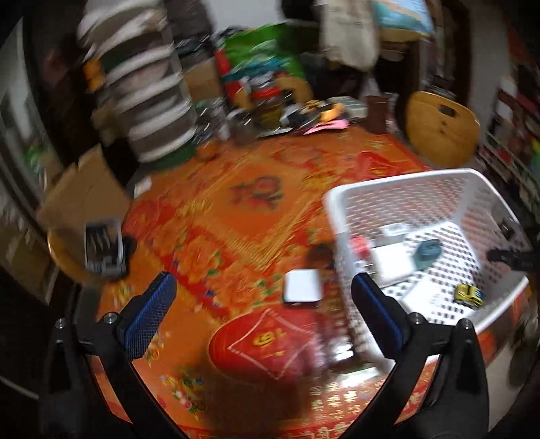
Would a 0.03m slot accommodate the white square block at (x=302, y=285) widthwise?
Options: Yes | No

No

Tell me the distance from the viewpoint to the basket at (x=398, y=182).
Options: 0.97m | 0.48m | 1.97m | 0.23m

0.23m

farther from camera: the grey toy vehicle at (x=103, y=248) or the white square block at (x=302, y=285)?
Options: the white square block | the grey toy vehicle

the grey toy vehicle

